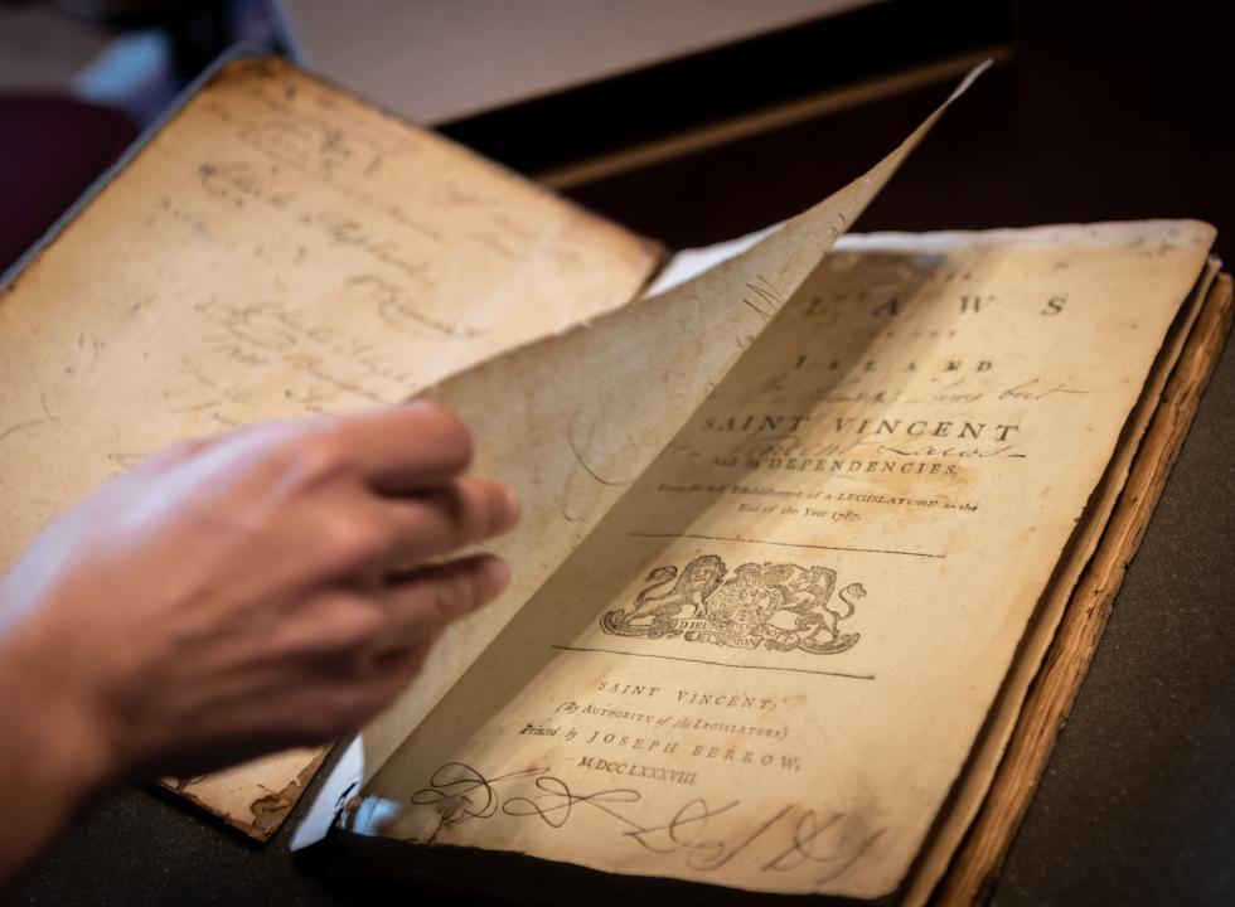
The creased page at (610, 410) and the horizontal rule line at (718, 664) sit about 8.8 centimeters from each other.
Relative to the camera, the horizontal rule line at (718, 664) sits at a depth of 58.8 centimeters.
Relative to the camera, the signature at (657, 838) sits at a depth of 54.6 centimeters.
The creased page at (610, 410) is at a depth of 59.7 centimeters.
